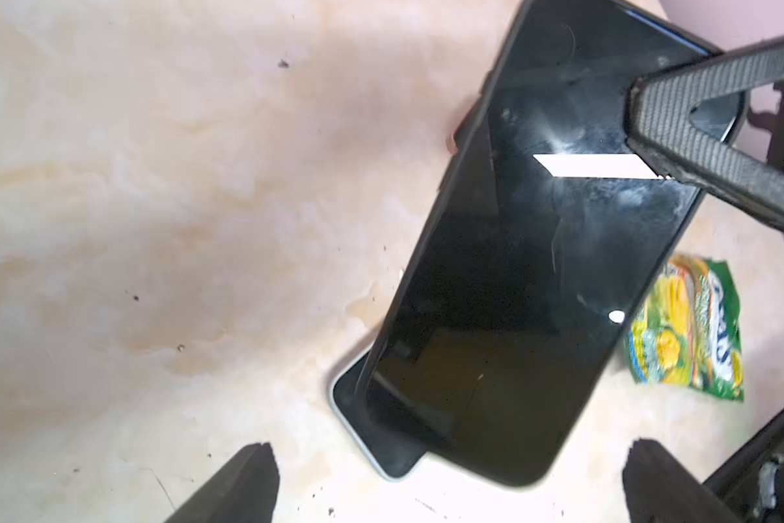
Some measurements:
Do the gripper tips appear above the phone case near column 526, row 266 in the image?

No.

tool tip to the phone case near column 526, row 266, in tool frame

Right 2.7 centimetres, then up 1.2 centimetres, then forward 5.9 centimetres.

